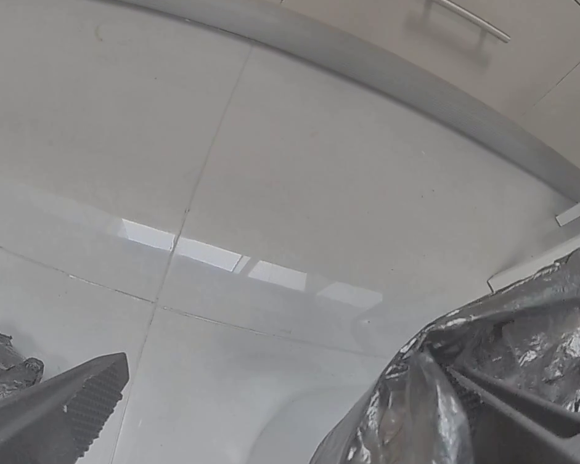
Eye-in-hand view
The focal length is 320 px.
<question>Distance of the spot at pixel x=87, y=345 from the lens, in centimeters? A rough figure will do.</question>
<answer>Roughly 26 centimeters from the viewpoint.</answer>
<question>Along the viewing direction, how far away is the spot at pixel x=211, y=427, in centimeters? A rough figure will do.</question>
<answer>Approximately 27 centimeters.</answer>
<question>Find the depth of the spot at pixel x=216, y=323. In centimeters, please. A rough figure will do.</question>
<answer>Depth: 31 centimeters.</answer>
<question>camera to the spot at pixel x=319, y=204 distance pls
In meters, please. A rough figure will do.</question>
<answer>Approximately 0.41 meters.</answer>
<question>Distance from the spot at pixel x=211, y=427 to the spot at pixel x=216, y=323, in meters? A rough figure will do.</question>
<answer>Around 0.10 meters.</answer>
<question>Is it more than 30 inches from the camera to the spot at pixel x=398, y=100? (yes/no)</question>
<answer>No</answer>
